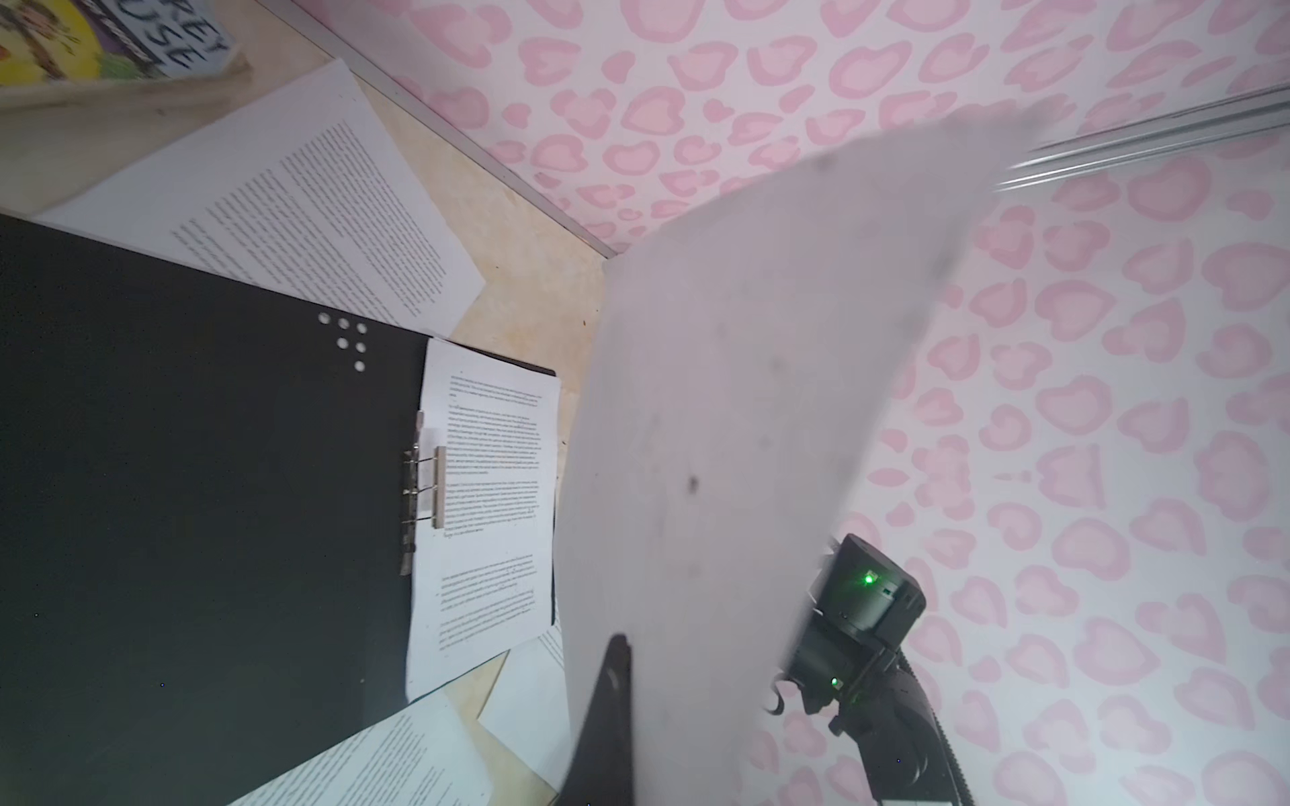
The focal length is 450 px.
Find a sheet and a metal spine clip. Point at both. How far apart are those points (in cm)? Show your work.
Sheet: at (284, 199), depth ~ 32.9 cm
Metal spine clip: at (423, 508), depth ~ 41.6 cm
Offset across the image ~ 23.7 cm
Depth offset = 41.6 - 32.9 = 8.7 cm
Total distance = sqrt(offset across the image**2 + depth offset**2) = sqrt(23.7**2 + 8.7**2) = 25.2 cm
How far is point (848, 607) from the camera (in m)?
0.361
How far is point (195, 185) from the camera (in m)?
0.284
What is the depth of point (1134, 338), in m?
0.560
